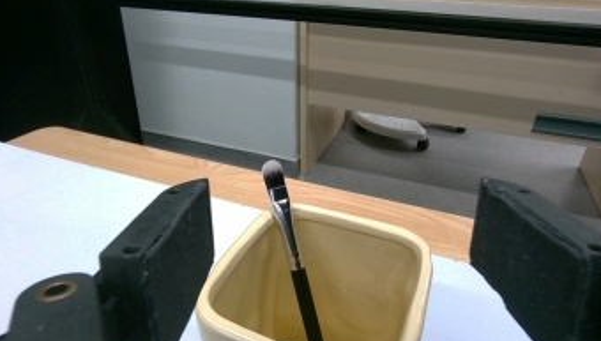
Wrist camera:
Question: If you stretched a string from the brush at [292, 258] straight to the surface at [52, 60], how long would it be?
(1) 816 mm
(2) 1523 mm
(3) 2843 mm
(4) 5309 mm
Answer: 2

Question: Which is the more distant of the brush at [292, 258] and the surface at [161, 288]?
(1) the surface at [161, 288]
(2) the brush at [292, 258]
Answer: 2

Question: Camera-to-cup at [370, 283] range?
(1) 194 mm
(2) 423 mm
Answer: 1

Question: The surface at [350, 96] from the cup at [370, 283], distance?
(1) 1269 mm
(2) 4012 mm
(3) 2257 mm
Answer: 1

